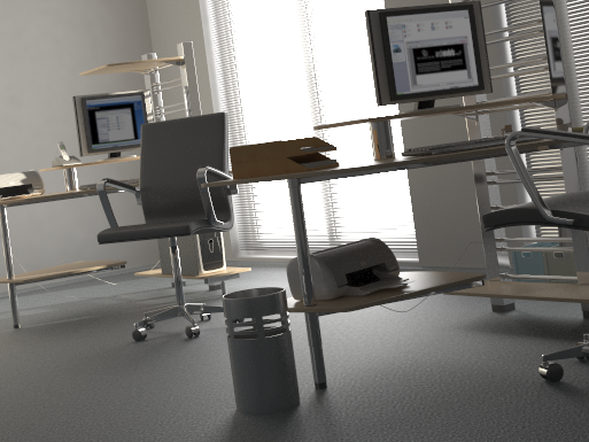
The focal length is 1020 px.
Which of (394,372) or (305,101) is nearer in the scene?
(394,372)

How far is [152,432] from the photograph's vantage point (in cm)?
319

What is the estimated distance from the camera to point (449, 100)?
575cm

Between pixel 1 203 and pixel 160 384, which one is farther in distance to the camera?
pixel 1 203

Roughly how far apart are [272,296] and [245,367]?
24 centimetres

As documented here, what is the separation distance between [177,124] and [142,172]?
0.31 metres

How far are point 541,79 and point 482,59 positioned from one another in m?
1.27

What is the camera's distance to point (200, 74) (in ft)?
25.4

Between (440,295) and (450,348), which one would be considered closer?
(450,348)

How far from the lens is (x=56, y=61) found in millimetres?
7748

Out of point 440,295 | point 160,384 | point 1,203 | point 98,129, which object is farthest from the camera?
point 98,129

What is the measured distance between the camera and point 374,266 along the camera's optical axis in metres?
3.87

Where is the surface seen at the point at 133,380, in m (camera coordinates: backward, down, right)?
(-3.98, 0.62, -0.63)

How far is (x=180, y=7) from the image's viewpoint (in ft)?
25.7

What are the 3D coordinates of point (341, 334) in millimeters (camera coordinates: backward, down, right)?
(-4439, 482, 196)

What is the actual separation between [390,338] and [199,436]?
1.35 m

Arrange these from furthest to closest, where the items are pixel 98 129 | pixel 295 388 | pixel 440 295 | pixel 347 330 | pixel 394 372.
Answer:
pixel 98 129 > pixel 440 295 > pixel 347 330 > pixel 394 372 > pixel 295 388

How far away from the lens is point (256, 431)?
308 centimetres

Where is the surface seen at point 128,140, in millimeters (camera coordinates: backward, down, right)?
(-6305, -501, -1042)

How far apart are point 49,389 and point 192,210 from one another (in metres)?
1.45

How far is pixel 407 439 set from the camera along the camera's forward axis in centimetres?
284

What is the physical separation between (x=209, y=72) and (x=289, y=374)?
469 cm

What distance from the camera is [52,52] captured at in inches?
304
